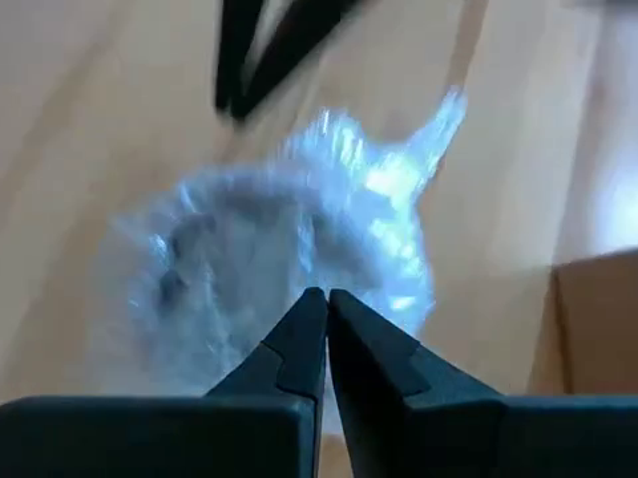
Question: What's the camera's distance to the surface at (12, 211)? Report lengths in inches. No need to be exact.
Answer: 8 inches

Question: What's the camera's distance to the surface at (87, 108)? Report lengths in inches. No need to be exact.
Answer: 8 inches

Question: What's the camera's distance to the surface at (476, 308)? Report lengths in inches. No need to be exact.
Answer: 10 inches

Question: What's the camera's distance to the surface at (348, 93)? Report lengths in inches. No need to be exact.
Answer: 10 inches

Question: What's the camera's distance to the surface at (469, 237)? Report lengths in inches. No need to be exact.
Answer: 10 inches

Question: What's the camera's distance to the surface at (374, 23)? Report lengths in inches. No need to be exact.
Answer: 10 inches

